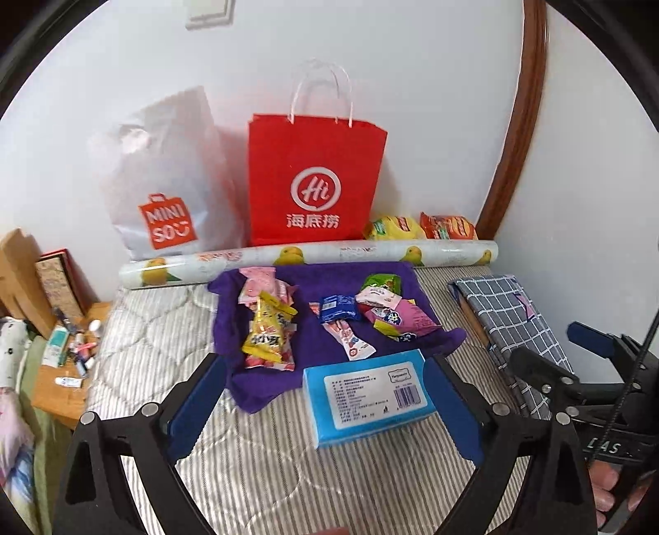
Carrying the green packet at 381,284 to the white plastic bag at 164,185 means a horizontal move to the left in the frame.
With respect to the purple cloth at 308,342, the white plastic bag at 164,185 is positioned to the left in the frame.
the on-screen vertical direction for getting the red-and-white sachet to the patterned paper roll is up
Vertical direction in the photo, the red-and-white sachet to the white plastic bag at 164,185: up.
